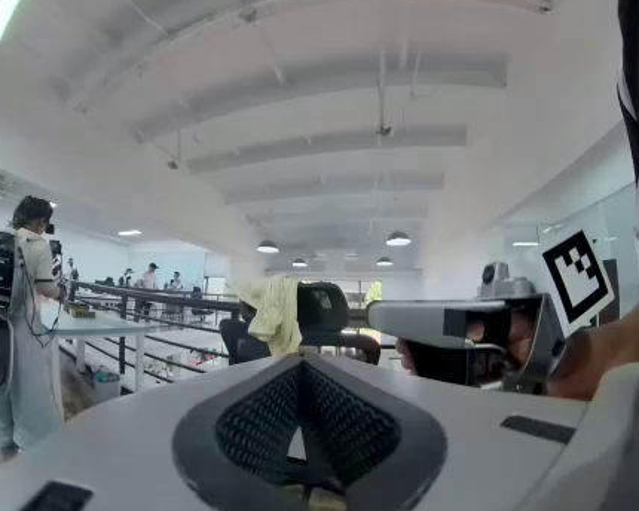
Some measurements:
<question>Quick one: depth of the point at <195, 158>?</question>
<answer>3.83 m</answer>
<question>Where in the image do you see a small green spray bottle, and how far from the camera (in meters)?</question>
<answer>No small green spray bottle in this image</answer>
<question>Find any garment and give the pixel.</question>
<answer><274, 314></answer>
